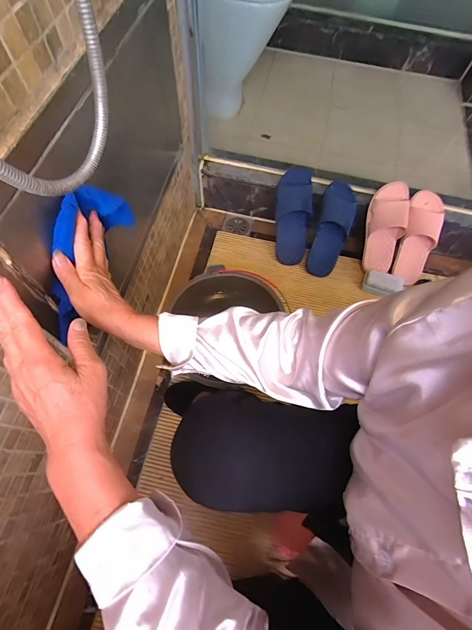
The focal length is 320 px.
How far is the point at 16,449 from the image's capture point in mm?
415

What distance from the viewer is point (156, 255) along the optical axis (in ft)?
2.728

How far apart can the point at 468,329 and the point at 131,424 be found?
0.768 metres

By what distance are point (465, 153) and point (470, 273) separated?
163.4cm

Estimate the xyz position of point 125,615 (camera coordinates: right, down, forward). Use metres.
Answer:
(-0.080, 0.218, 0.229)

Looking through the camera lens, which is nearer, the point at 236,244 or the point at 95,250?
the point at 95,250

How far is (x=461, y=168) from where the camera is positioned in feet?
4.416

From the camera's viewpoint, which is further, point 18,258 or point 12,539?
point 12,539

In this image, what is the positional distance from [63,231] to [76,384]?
0.200 meters

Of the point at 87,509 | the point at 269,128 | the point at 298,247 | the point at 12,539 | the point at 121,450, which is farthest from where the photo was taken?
the point at 269,128

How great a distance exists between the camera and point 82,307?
385mm

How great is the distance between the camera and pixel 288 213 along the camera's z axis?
0.964 metres

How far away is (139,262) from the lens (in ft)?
2.388

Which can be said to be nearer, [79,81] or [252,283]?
[79,81]

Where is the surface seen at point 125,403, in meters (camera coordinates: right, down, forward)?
(-0.280, 0.225, 0.803)

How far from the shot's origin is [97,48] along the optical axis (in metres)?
0.285

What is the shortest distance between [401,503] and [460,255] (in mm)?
1144

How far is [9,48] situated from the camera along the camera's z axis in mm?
285

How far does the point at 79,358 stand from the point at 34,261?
0.480 feet

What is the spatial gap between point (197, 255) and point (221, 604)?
3.100 feet

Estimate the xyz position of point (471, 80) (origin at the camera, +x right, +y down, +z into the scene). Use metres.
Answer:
(1.195, -1.191, 1.603)

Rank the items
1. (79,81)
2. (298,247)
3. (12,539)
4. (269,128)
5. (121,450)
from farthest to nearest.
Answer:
(269,128) > (298,247) > (121,450) > (12,539) > (79,81)

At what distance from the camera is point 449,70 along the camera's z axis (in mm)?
1683
